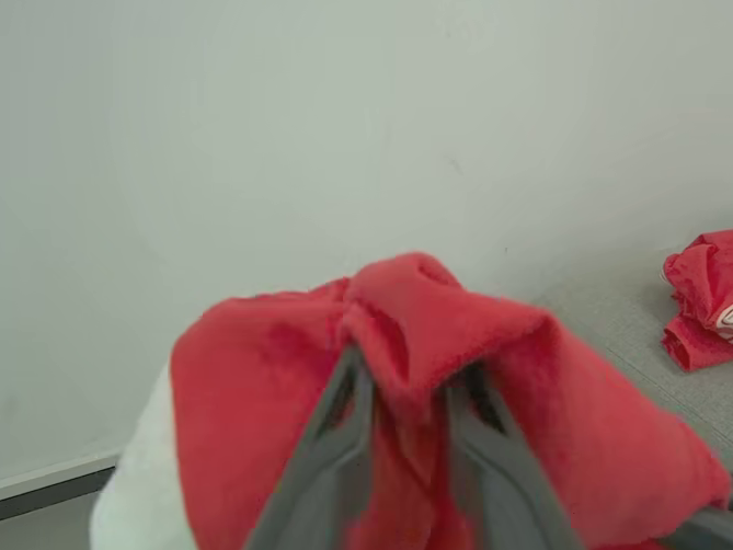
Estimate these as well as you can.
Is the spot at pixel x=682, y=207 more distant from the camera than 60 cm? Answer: yes
